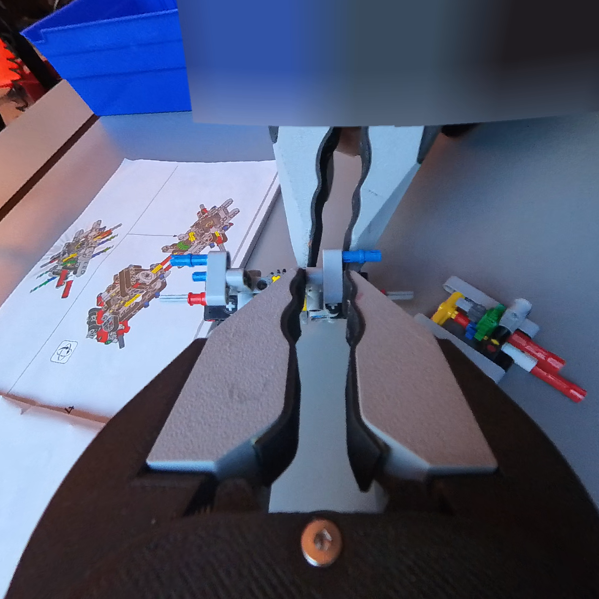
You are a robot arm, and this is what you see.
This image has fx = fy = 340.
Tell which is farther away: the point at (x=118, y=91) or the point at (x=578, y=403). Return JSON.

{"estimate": "point at (x=118, y=91)"}

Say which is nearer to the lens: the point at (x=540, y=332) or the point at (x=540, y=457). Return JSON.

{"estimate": "point at (x=540, y=457)"}

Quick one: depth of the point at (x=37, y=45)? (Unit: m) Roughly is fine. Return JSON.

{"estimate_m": 0.43}

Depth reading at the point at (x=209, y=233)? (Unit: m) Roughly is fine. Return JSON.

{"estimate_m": 0.29}

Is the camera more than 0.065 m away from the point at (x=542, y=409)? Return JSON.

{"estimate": true}

